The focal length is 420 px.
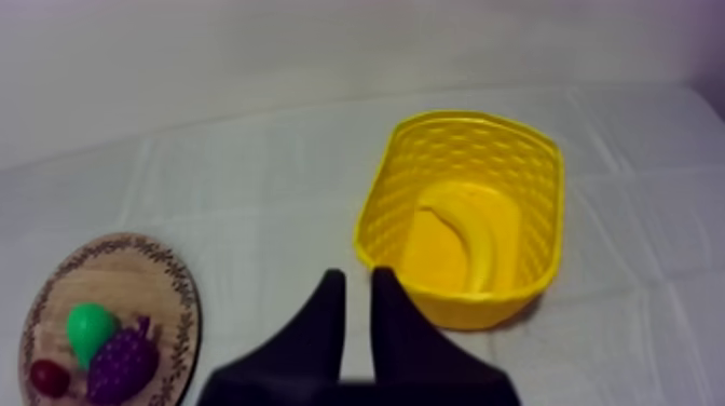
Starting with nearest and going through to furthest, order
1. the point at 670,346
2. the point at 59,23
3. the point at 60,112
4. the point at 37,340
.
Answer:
the point at 670,346 → the point at 37,340 → the point at 59,23 → the point at 60,112

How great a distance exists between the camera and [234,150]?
58.9cm

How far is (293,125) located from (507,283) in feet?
1.238

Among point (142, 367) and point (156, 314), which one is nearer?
point (142, 367)

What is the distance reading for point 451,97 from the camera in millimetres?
618

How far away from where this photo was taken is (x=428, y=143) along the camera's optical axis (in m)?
0.464

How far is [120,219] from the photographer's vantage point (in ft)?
1.750

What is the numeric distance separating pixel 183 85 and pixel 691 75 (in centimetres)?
90.0

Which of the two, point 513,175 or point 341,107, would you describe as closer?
point 513,175

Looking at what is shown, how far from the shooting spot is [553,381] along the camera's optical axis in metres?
0.355

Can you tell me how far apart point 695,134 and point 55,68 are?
3.507 feet

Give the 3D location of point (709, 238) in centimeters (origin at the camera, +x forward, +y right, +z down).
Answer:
(42.3, 44.1, 4.4)

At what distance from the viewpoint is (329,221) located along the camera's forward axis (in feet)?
1.631

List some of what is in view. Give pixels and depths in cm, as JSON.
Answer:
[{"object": "yellow basket", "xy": [464, 309], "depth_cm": 32.9}, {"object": "banana", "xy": [476, 243], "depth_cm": 45.1}]

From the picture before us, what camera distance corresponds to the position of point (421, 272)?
0.444 metres

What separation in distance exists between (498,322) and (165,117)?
590 millimetres

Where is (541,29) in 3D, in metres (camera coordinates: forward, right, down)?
(0.558, 0.251, -0.264)

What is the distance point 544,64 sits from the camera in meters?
0.599
